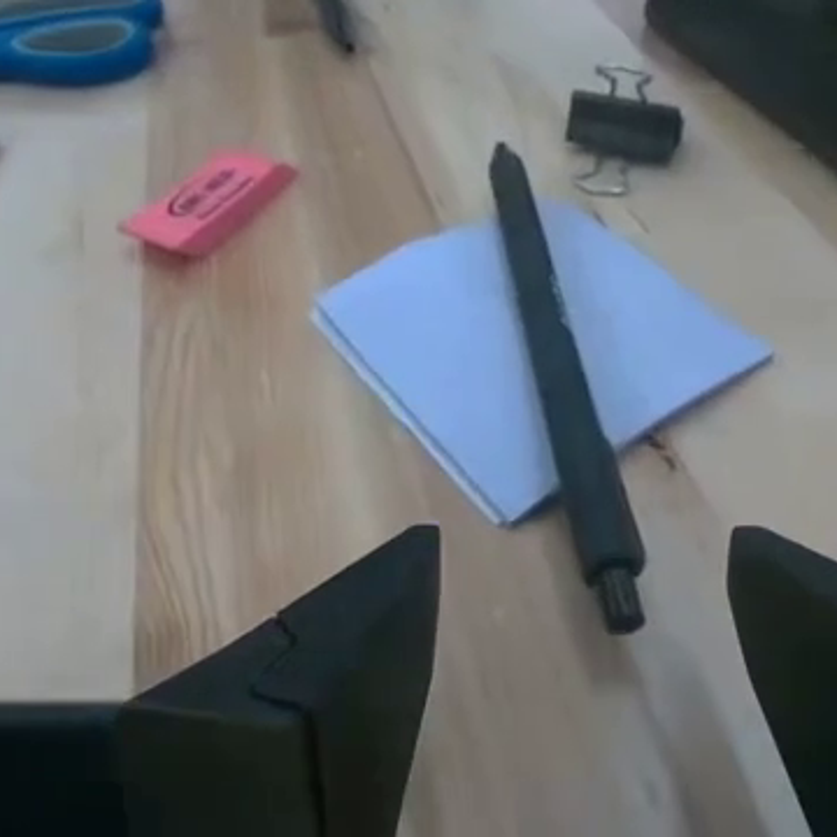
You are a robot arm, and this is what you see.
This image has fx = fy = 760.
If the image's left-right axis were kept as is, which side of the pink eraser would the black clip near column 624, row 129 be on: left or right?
Right

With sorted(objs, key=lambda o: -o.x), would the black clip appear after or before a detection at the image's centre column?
Before

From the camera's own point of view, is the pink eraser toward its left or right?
Left

